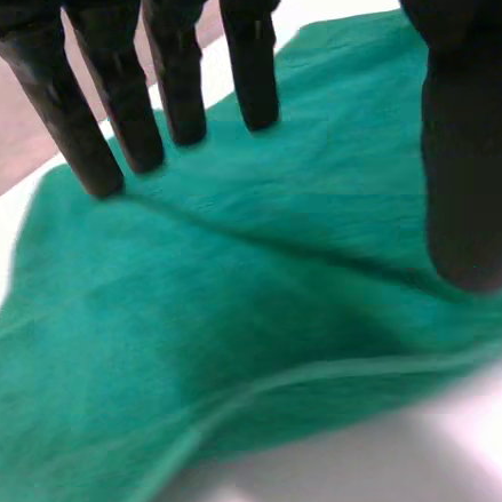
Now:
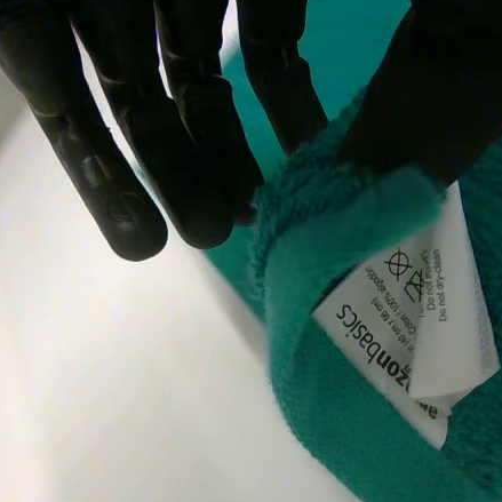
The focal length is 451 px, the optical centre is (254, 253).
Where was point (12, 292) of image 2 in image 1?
out of view
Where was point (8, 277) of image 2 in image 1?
out of view
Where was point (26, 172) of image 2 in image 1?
out of view
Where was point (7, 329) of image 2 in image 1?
out of view
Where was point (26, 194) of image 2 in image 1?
out of view
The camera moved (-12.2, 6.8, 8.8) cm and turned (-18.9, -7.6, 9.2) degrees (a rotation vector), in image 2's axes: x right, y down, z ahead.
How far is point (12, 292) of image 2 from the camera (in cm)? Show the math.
Same point in image 1: out of view, so can't triangulate
Depth by eye ≈ 40.0 cm
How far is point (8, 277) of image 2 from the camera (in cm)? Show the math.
Same point in image 1: out of view, so can't triangulate
Depth by eye ≈ 41.9 cm
